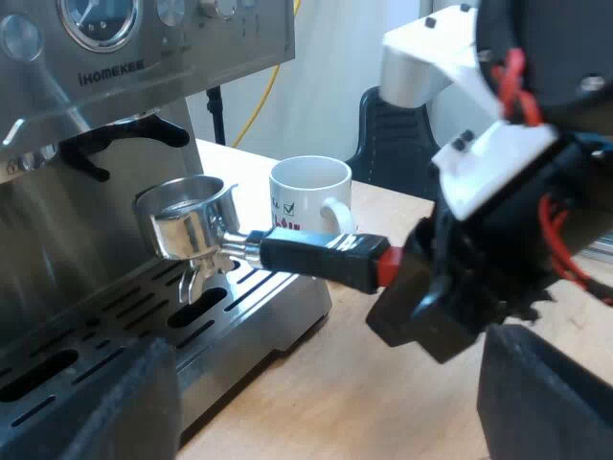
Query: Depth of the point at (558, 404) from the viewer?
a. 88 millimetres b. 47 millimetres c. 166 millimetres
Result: a.
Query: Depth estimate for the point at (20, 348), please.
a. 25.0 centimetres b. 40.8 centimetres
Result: b.
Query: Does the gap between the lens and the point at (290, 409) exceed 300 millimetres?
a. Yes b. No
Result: a.
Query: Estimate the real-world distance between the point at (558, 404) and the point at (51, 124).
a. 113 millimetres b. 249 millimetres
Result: b.
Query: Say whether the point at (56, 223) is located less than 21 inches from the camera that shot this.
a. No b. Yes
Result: b.
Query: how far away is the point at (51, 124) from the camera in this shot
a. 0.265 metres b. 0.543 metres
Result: a.
